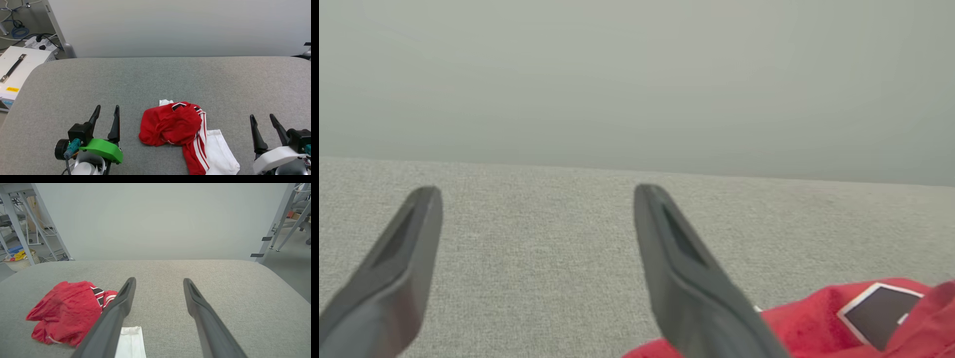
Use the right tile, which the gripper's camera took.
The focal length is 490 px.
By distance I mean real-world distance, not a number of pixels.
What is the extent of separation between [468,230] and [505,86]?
34.4cm

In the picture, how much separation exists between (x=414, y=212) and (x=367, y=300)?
23mm

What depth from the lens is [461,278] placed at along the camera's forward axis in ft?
0.971

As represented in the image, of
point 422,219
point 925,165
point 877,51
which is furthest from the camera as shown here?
point 925,165

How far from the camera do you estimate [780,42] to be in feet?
2.312

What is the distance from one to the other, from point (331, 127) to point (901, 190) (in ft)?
2.330

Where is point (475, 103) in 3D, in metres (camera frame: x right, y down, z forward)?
(-0.218, -0.104, 0.638)

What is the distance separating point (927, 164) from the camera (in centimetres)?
88.8

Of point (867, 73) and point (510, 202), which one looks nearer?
point (510, 202)

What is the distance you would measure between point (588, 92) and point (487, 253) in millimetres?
391

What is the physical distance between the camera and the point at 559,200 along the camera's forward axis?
1.326 ft

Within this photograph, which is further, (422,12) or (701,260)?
(422,12)

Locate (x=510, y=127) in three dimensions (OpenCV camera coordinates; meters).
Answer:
(-0.176, -0.075, 0.669)

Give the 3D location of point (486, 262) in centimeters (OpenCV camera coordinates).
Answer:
(-9.9, 5.6, 31.5)

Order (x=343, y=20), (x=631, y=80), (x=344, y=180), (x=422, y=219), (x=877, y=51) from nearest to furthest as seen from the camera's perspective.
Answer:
(x=422, y=219), (x=344, y=180), (x=343, y=20), (x=631, y=80), (x=877, y=51)

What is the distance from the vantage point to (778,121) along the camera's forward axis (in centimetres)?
77.2

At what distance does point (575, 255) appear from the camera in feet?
1.129

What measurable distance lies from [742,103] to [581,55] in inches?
9.58

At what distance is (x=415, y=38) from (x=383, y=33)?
0.039m

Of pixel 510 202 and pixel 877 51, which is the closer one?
pixel 510 202

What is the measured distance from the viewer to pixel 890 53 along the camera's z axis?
2.484 feet

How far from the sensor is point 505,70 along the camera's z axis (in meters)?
0.625

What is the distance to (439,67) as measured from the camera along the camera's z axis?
0.598 meters
